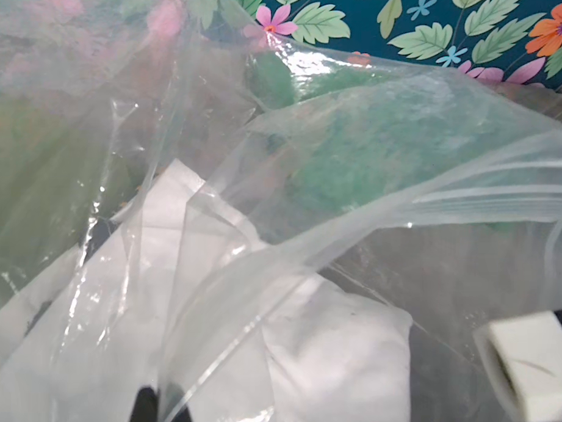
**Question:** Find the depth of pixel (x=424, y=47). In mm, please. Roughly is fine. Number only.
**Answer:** 556

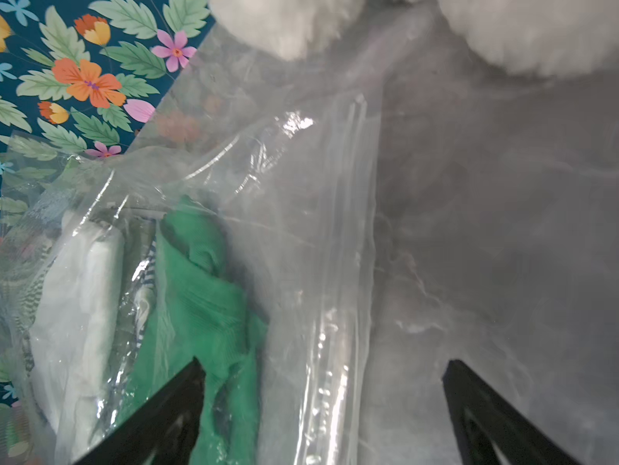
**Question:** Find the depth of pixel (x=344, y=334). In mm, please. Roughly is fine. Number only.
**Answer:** 175

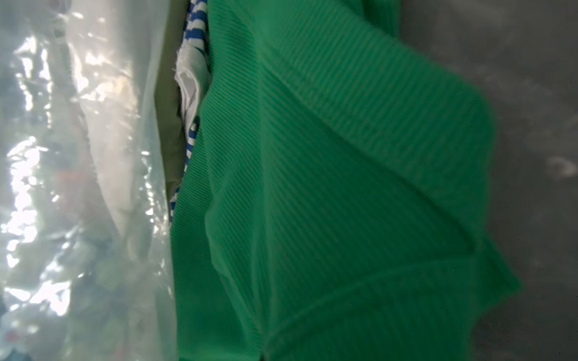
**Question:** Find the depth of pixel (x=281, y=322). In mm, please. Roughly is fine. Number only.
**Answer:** 62

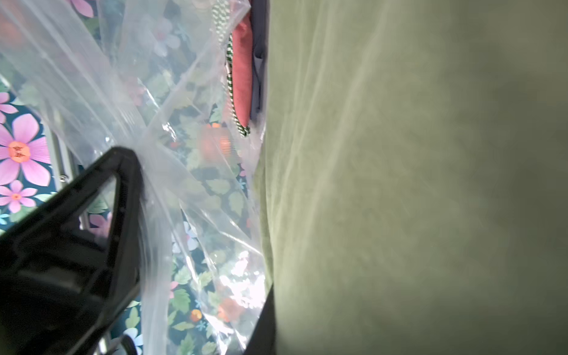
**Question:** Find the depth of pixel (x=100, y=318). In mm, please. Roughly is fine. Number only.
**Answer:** 117

